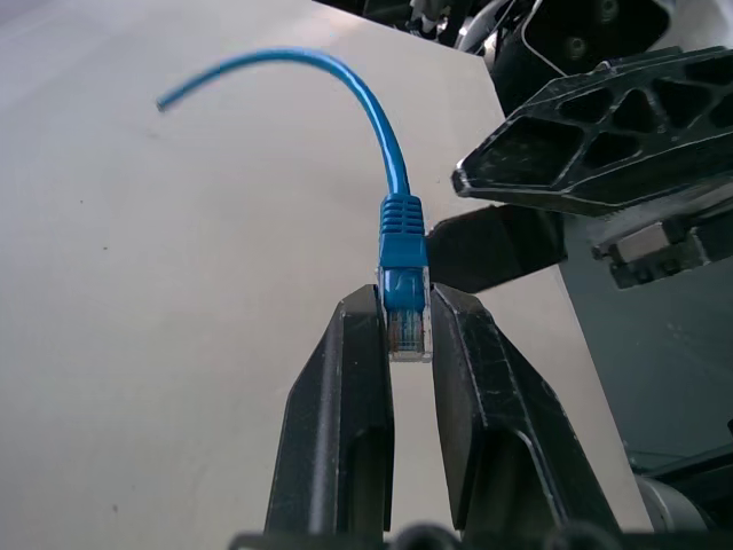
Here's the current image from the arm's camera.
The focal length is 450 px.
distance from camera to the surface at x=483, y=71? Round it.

49 cm

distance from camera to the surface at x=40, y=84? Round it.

25 cm

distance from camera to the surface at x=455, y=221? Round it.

13 cm

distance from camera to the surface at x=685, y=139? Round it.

8 cm

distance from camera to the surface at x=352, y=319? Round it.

8 cm

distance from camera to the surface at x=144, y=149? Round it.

24 cm

